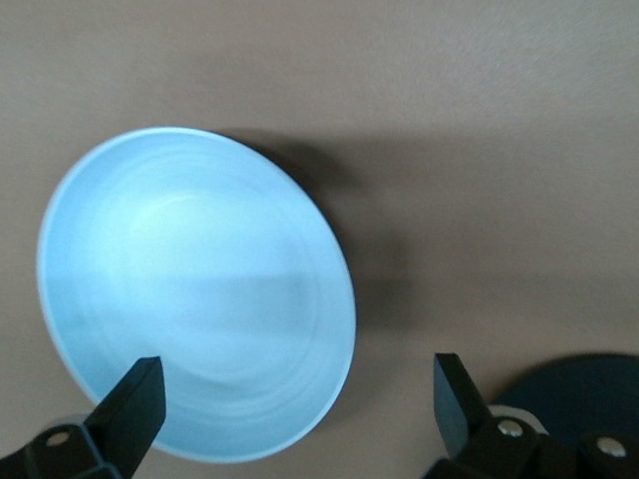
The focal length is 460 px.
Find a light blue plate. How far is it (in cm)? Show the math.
Location: (186, 253)
Edges: (55, 192), (339, 392)
Apparent span = sqrt((339 - 55)**2 + (392 - 192)**2) = 347 px
True span ~ 19.9 cm
Depth = focal length * true span / apparent span = 460 * 19.9 / 347 = 26.4 cm
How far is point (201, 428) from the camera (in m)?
0.286
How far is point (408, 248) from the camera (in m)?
0.255
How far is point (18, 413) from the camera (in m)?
0.338
